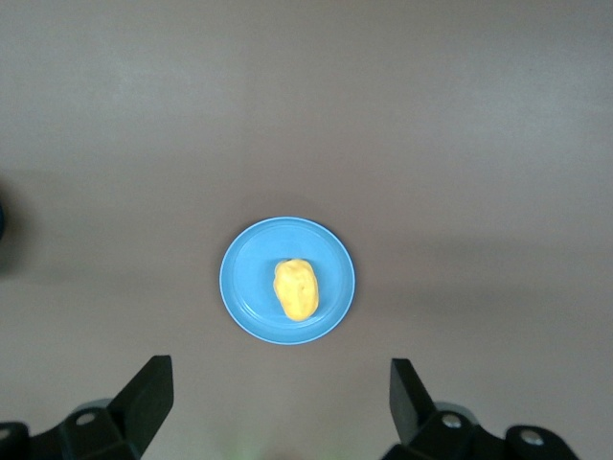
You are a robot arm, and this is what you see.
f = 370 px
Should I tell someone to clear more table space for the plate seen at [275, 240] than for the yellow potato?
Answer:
yes
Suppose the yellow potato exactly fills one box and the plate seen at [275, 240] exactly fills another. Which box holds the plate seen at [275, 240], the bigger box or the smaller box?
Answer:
the bigger box
